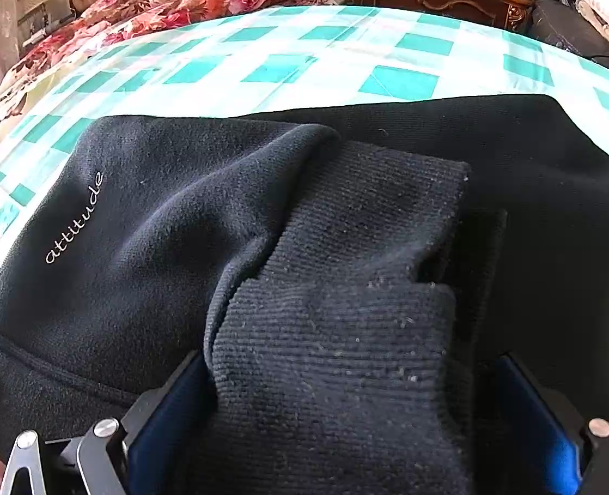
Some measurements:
(1) In terms of distance from the camera, does the spot at pixel <121, 83> exceed the spot at pixel <504, 55>? Format: JSON
Solution: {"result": true}
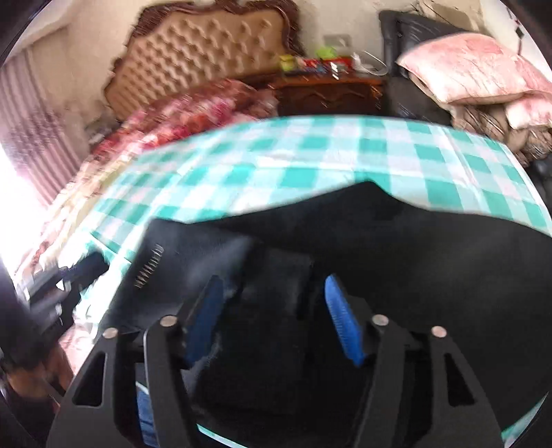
(2) In terms of distance from the camera, does the spot at pixel <188, 266> exceed the spot at pixel <430, 303>? Format: JSON
Solution: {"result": true}
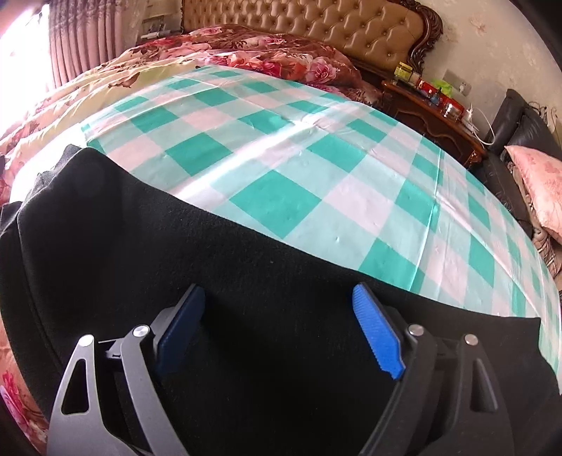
(3) In terms of distance from the camera, does the spot at pixel <173, 396> exceed the spot at pixel <345, 235>? Format: JSON
Solution: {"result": false}
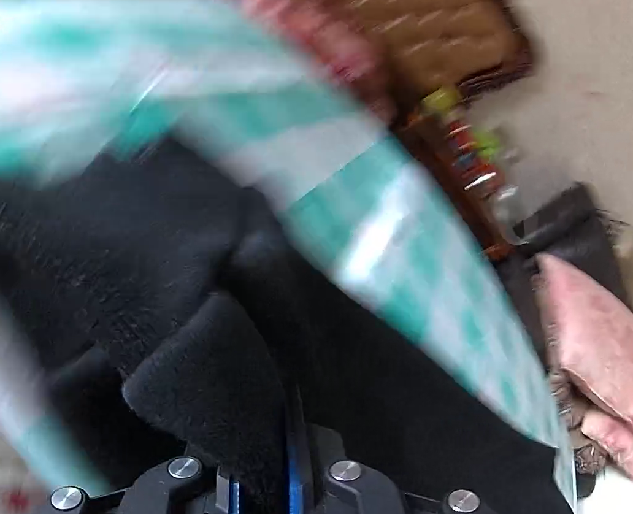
(4) In terms of distance from the camera, does the spot at pixel <554, 95> exceed the spot at pixel <157, 502>? Format: JSON
Solution: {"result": true}
